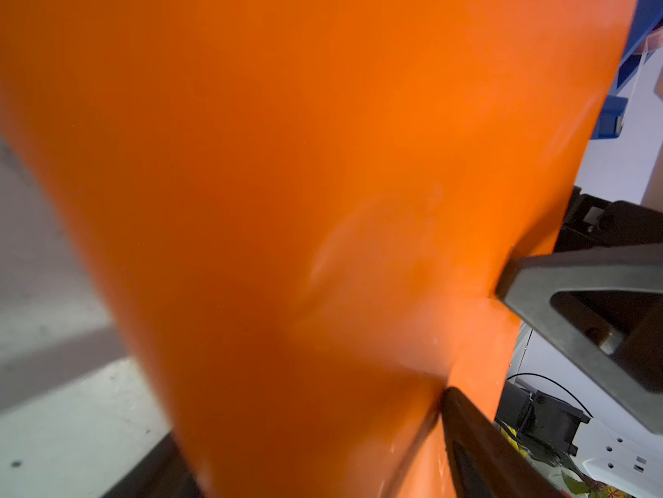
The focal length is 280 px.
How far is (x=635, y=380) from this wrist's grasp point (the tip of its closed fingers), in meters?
0.106

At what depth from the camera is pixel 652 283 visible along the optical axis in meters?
0.086

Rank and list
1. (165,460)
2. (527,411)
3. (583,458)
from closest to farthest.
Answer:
(165,460) → (583,458) → (527,411)

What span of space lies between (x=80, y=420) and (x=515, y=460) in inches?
5.02

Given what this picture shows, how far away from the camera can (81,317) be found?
3.34 inches

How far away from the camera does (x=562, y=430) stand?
41.8 centimetres

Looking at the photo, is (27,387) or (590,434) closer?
(27,387)

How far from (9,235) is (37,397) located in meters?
0.047

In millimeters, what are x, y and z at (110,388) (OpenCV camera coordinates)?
(-75, 44, 96)

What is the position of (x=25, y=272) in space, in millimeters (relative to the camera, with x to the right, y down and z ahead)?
(-80, 6, 74)

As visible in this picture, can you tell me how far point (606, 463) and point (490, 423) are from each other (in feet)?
1.606

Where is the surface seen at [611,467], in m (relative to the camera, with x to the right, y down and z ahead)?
(0.370, 0.269, 0.366)

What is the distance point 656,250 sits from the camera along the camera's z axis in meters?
0.088

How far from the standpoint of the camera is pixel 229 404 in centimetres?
7.5

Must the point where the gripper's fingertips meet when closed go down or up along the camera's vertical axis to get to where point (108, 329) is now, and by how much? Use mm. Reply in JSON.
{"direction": "up", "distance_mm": 26}

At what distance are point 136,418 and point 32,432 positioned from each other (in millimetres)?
27

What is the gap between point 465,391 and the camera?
0.376 feet

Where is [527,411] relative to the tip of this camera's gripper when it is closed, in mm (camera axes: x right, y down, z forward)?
(323, 201, 366)

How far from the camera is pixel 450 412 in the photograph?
0.086 metres

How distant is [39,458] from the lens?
89mm

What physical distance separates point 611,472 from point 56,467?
56.3 cm

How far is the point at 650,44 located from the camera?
235 mm

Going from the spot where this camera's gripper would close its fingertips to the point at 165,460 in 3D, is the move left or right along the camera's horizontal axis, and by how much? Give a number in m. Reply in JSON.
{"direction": "left", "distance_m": 0.040}

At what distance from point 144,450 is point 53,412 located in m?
0.038

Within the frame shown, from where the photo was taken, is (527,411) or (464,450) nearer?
(464,450)

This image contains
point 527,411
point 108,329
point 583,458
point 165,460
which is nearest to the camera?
point 165,460

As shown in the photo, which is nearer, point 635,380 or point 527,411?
point 635,380
